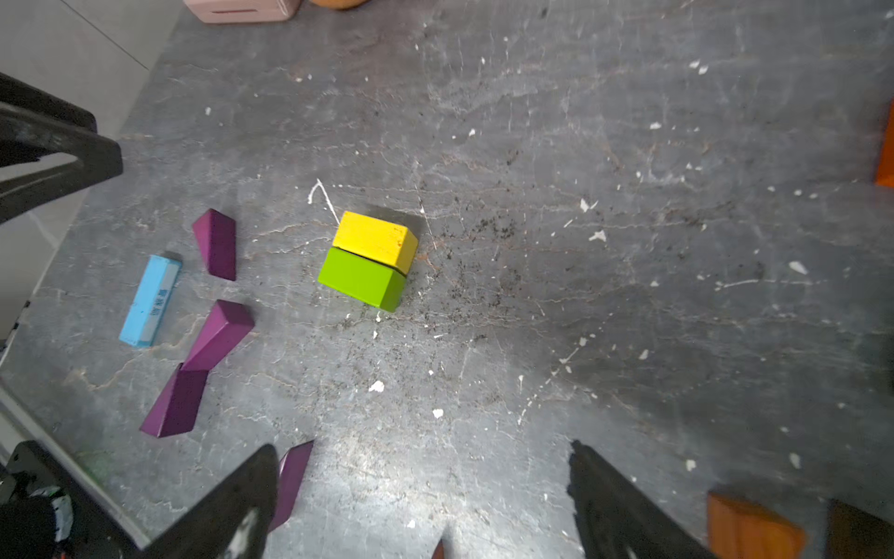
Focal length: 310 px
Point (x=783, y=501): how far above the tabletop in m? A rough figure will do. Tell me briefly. Its height is 0.00 metres.
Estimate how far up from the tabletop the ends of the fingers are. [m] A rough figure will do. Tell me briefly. The tips are 0.14 metres up.
